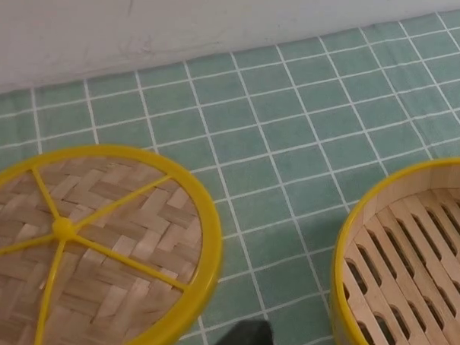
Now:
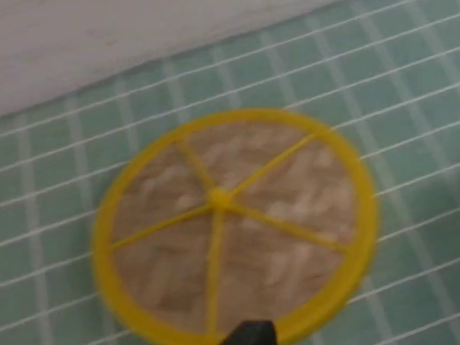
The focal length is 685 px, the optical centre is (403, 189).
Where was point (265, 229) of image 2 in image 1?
[108, 260]
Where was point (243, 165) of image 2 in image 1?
[95, 198]
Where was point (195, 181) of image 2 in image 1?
[44, 210]
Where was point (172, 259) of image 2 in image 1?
[8, 282]
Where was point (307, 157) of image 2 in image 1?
[160, 196]
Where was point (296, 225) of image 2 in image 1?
[140, 260]
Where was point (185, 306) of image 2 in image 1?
[16, 329]
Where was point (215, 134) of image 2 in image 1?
[71, 167]
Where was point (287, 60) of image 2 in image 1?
[154, 104]
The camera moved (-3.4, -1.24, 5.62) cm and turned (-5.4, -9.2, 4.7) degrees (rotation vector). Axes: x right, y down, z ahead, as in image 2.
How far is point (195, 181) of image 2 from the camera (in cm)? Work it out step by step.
Match in image 1: (44, 210)
Lens distortion: small
With the camera's turn undone = (44, 210) rotated by (5.4, 9.2, -4.7) degrees = (175, 169)
Disparity in x = 175 - 195 = -20 px
Pixels from centre = 175 - 403 = -228 px
Depth = (focal length * move right - pixels from centre * move ahead) / disparity = (685 * (-3.4) - (-228) * 5.62) / (-20) = (-2329 - (-1281.36)) / (-20) = -1047.64 / (-20) = 52.4 cm
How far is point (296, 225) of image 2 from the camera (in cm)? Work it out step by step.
Match in image 1: (140, 260)
Lens distortion: small
With the camera's turn undone = (140, 260) rotated by (5.4, 9.2, -4.7) degrees = (265, 209)
Disparity in x = 265 - 296 = -31 px
Pixels from centre = 265 - 403 = -138 px
Depth = (focal length * move right - pixels from centre * move ahead) / disparity = (685 * (-3.4) - (-138) * 5.62) / (-31) = (-2329 - (-775.56)) / (-31) = -1553.44 / (-31) = 50.1 cm
